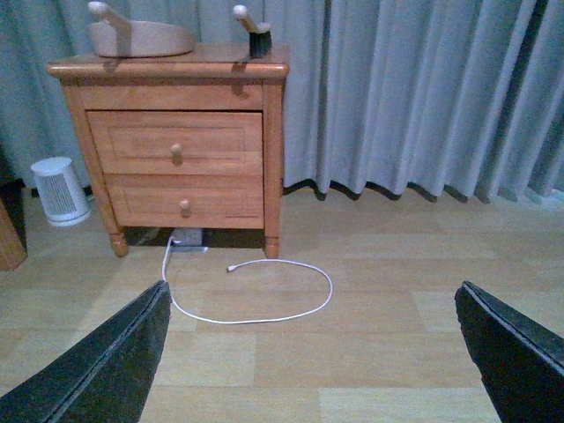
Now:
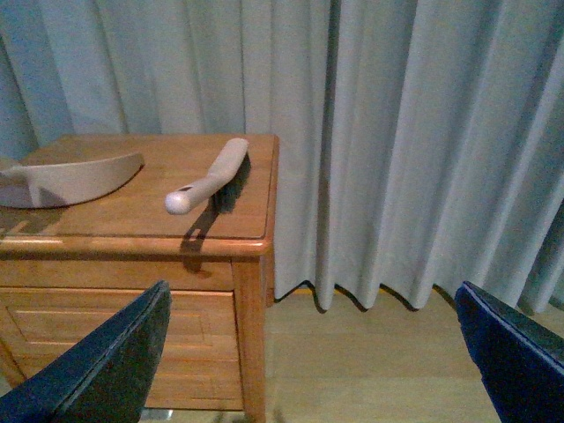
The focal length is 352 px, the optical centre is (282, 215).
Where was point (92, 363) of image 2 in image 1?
on the gripper
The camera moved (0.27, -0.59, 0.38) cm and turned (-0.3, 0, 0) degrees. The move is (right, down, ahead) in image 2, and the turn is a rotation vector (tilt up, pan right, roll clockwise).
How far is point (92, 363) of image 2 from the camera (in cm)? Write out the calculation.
Match in image 1: it moves with the camera, so can't triangulate
Depth ≈ 6.8 cm
